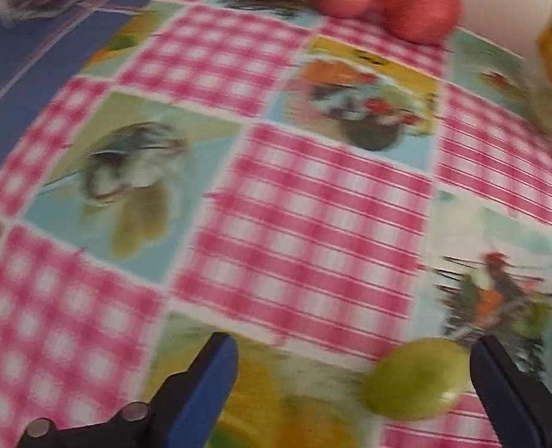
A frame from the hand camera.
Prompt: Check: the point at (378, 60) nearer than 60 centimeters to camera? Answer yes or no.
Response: Yes.

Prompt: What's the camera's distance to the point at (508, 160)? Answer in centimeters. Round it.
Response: 23 centimeters.

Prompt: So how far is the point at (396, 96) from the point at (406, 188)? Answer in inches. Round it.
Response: 3 inches.

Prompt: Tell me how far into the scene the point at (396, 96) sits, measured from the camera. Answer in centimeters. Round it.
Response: 26 centimeters.

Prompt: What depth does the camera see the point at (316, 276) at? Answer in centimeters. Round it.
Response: 19 centimeters.

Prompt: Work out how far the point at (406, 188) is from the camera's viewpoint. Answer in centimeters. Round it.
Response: 22 centimeters.

